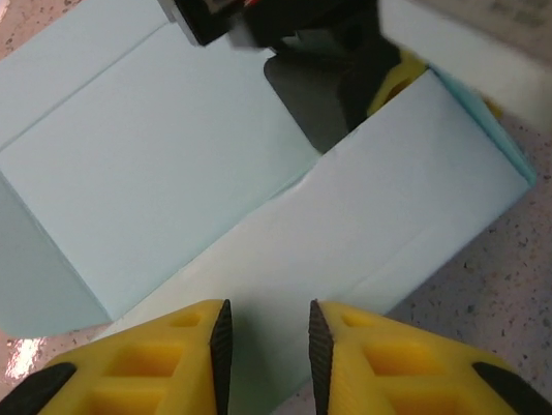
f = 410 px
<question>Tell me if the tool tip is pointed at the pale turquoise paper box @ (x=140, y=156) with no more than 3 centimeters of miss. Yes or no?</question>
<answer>no</answer>
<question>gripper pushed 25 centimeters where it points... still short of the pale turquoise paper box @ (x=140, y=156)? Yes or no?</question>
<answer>no</answer>
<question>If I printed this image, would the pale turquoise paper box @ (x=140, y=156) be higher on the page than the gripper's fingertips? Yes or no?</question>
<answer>yes</answer>
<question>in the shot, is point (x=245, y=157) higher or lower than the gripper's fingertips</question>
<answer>higher</answer>
